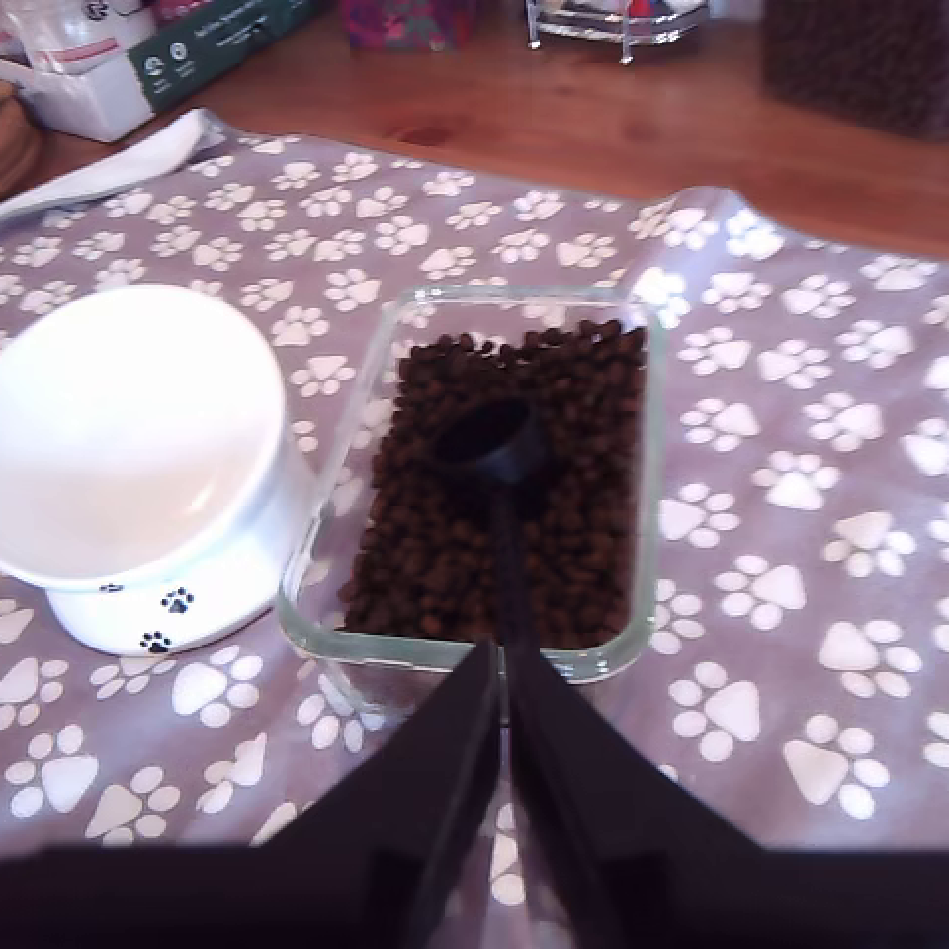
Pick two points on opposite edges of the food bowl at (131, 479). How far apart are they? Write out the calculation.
True size: about 12.2 cm
Edge pixels: (37, 586), (261, 338)
Apparent size = sqrt((261 - 37)^2 + (586 - 338)^2) = 334 px
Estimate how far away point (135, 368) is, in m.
0.376
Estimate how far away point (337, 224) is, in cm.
55.6
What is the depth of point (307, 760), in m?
0.306
